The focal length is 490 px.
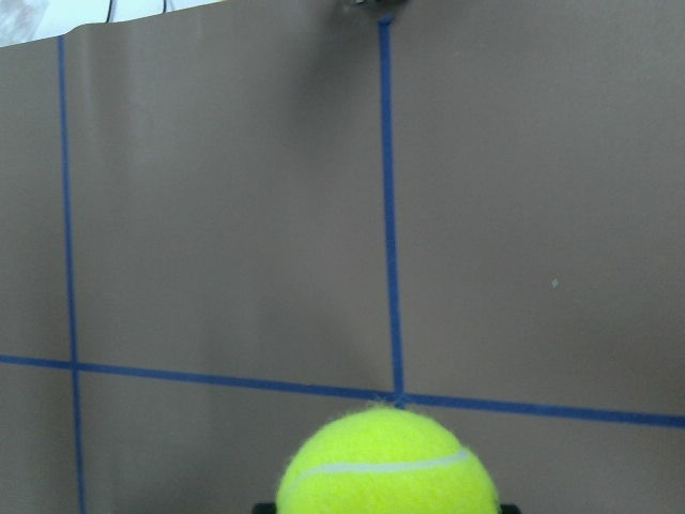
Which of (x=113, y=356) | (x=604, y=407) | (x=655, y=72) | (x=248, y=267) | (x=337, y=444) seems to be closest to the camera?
(x=337, y=444)

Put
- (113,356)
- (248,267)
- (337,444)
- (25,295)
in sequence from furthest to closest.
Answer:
1. (25,295)
2. (113,356)
3. (248,267)
4. (337,444)

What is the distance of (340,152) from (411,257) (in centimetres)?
11.8

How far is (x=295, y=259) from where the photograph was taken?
0.48 metres

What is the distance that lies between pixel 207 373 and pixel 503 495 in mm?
312

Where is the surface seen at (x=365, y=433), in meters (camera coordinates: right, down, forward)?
(0.006, 0.050, 0.139)

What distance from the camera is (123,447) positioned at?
581 mm

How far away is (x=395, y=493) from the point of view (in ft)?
0.39

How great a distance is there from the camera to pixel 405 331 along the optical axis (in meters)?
0.45

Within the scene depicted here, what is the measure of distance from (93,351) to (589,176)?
1.831 feet

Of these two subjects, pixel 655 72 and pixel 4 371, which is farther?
pixel 4 371

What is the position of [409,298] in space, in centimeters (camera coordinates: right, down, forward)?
(6.0, 3.9, 44.3)

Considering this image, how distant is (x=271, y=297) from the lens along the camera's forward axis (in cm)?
49.4

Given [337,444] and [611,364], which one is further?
[611,364]

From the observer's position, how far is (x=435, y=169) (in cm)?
42.9

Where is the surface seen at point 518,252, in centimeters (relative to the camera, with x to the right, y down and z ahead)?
(14.5, -0.2, 40.8)

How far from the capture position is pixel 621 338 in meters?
0.38

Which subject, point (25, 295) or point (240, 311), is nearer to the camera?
point (240, 311)

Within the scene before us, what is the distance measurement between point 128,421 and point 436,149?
1.511ft

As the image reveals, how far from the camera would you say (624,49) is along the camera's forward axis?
0.37 m

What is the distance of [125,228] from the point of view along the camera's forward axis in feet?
1.82

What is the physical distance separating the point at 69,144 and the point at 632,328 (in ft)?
1.99

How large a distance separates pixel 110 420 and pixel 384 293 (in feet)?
1.24
